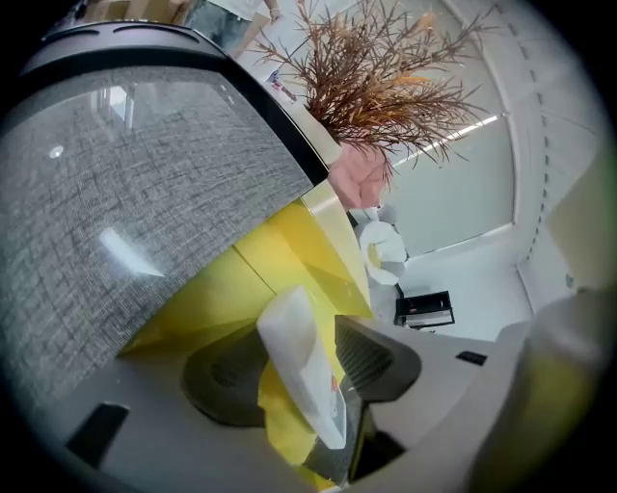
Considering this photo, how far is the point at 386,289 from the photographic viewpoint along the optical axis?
8.008ft

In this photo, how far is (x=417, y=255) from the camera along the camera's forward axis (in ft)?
7.615

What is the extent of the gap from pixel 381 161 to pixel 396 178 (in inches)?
15.01

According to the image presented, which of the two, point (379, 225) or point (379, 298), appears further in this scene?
point (379, 298)

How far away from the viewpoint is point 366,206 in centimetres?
124.8

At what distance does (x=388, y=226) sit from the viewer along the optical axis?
1.810m

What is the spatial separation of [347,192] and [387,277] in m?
1.183

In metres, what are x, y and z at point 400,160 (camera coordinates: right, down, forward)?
(1.139, -1.049, 1.396)

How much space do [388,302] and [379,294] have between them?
47.8 centimetres

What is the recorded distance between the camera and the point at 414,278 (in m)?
2.518

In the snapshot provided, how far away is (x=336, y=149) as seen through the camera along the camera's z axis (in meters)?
0.161

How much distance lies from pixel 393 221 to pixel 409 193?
0.454 m

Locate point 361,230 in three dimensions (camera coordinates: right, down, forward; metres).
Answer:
(0.671, -0.206, 1.671)

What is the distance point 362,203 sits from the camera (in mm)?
1264

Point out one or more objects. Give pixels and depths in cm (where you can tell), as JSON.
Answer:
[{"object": "yellow container", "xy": [260, 260]}, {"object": "remote", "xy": [299, 356]}, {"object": "pot", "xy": [358, 177], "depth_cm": 141.7}]

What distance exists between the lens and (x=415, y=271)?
2363mm
